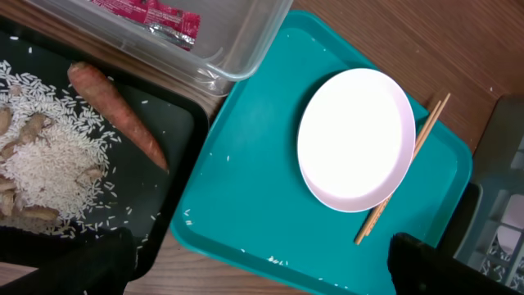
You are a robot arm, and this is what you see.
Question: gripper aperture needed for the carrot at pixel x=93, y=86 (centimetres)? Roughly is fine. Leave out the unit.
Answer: 2

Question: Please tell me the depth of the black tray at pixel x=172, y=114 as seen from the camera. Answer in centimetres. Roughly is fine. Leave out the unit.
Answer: 28

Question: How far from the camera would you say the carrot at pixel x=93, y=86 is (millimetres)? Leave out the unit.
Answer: 233

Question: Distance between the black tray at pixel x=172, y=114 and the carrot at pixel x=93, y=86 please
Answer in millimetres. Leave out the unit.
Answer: 74

